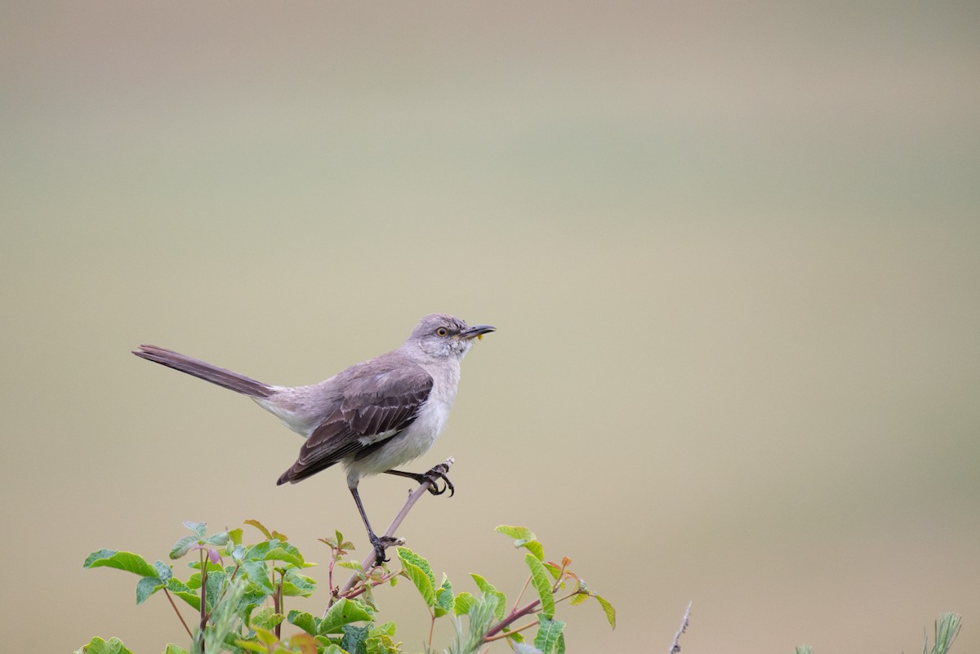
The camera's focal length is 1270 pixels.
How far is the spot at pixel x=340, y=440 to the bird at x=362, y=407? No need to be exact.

Around 3 cm, point to point.

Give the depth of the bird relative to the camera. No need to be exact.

72 cm from the camera.

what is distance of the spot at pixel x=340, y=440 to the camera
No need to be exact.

I'd estimate 71 cm.

